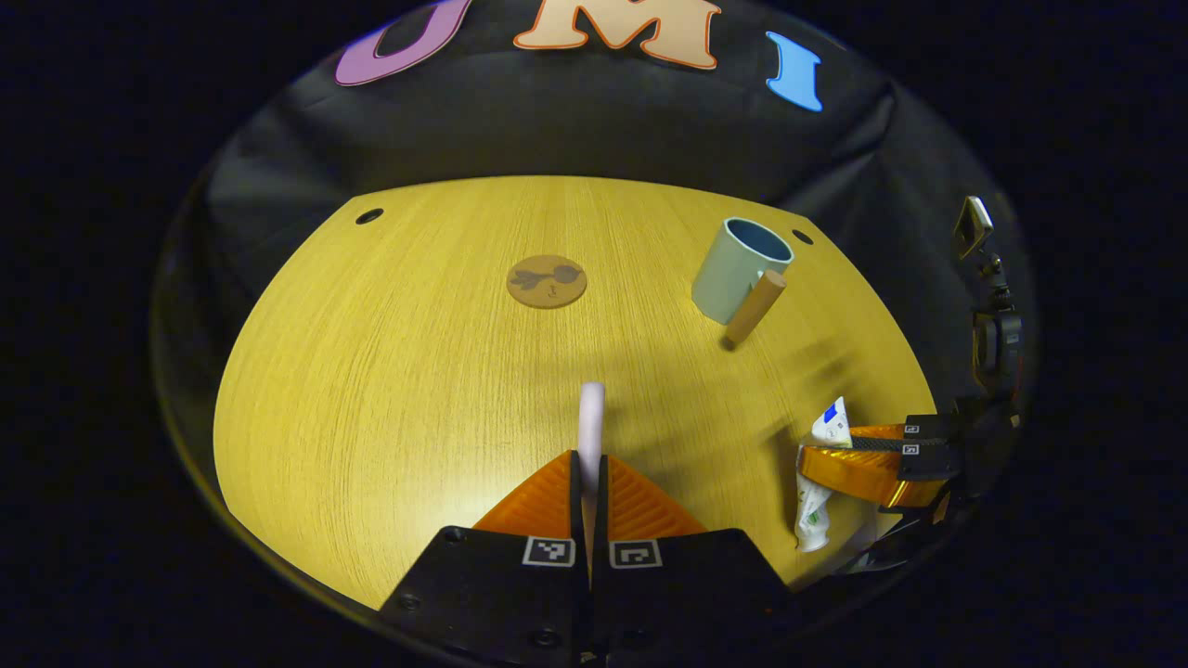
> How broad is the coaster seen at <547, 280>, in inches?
roughly 2.8 in
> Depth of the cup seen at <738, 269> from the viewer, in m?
roughly 0.215 m
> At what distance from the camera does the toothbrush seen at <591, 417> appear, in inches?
roughly 5.3 in
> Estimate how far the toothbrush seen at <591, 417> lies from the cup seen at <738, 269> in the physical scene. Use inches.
roughly 7.0 in
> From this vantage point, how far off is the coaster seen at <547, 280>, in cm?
roughly 25.9 cm
